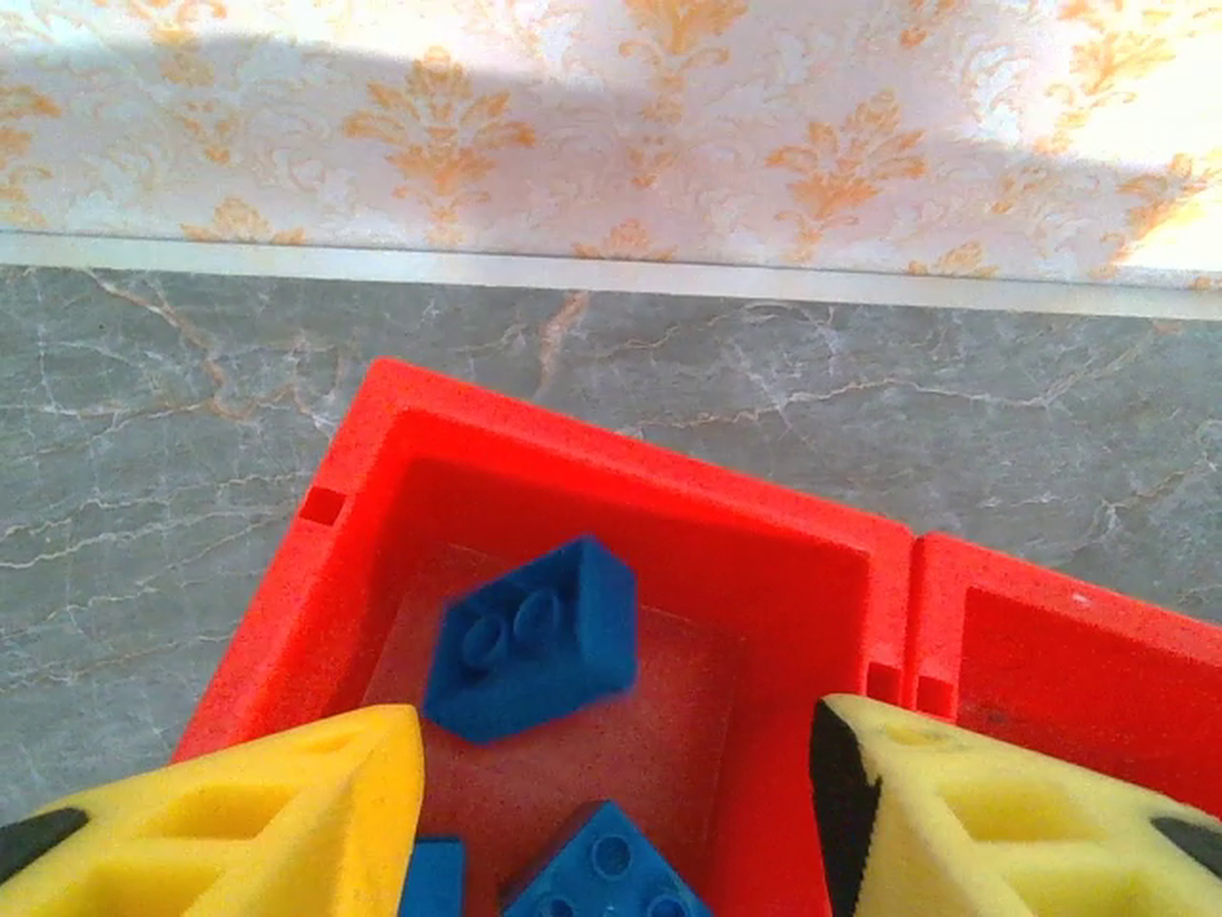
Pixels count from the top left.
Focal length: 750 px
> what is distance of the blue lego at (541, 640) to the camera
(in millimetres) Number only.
165
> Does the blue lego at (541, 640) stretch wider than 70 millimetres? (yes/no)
no
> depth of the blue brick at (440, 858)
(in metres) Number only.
0.156
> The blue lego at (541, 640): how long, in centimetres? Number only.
5.6
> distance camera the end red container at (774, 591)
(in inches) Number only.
7.0
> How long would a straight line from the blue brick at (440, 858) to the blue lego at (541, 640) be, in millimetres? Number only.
49
